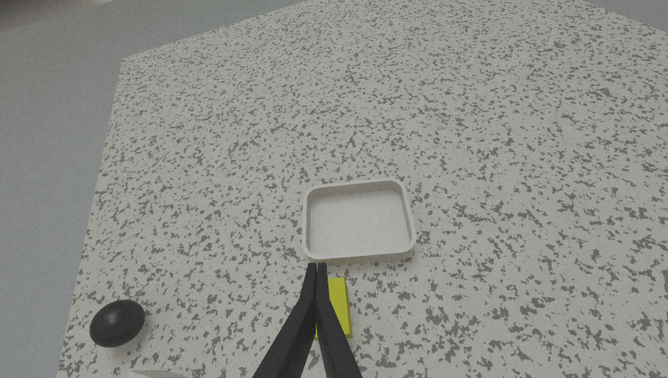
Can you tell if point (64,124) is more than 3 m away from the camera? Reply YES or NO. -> NO
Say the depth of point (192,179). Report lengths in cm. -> around 35.9 cm
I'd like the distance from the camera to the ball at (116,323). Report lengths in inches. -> around 8.9 in
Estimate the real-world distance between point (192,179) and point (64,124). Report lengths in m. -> around 2.277 m
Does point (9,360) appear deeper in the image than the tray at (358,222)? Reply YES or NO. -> YES
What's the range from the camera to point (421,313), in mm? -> around 232 mm
